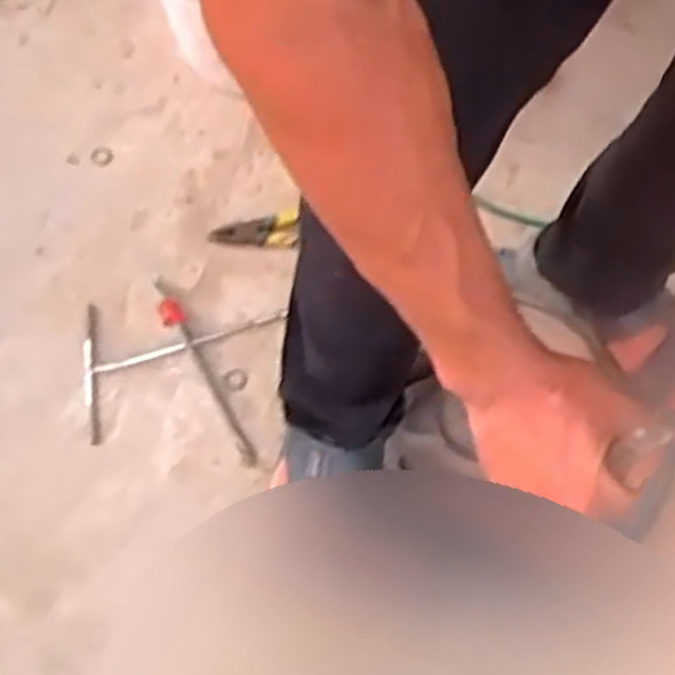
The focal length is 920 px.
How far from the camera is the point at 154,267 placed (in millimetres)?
1192

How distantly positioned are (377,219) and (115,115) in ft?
3.274

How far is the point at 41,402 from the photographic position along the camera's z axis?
1138 millimetres

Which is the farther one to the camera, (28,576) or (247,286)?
(247,286)

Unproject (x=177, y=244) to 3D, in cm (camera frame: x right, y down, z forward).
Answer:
(-20.8, -12.2, 120.2)

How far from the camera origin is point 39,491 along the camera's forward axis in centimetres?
110.0

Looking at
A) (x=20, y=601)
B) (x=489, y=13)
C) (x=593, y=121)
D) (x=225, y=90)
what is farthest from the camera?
(x=225, y=90)

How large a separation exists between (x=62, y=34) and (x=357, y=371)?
2.766 ft

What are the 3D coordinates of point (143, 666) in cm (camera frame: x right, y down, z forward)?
(-20.7, 35.1, 100.8)

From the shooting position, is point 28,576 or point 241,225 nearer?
point 28,576

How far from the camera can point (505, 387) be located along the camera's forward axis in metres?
0.493

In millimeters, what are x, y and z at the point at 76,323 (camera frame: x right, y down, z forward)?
(-331, -18, 1184)

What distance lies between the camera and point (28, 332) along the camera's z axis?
3.865ft

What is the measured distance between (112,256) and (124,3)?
407 mm

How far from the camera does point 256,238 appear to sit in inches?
47.16

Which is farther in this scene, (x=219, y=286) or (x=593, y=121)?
(x=219, y=286)

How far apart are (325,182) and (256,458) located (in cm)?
73.7

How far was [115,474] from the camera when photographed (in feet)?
3.600

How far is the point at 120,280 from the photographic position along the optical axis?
1197mm

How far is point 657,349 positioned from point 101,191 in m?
0.760

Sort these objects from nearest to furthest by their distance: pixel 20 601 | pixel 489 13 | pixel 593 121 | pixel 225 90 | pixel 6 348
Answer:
pixel 489 13 < pixel 593 121 < pixel 20 601 < pixel 6 348 < pixel 225 90

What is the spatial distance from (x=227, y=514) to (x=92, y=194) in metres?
0.493

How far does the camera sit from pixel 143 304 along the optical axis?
1.179 meters
